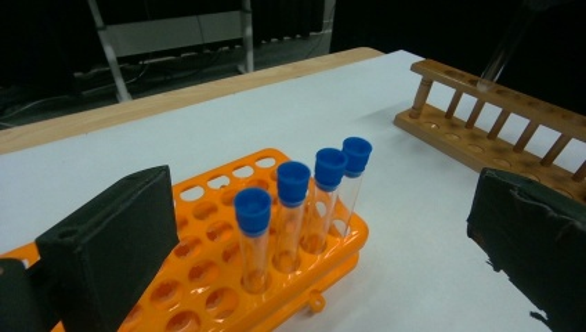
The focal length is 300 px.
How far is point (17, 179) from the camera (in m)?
0.295
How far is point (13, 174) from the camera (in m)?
0.299
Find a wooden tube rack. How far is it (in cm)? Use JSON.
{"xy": [474, 147], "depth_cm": 35.4}
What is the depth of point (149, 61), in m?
1.967
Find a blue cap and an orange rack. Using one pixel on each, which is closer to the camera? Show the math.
Blue cap: at (253, 198), depth ≈ 13.1 cm
Orange rack: at (196, 299), depth ≈ 16.6 cm
Depths: 13.1 < 16.6
Answer: blue cap
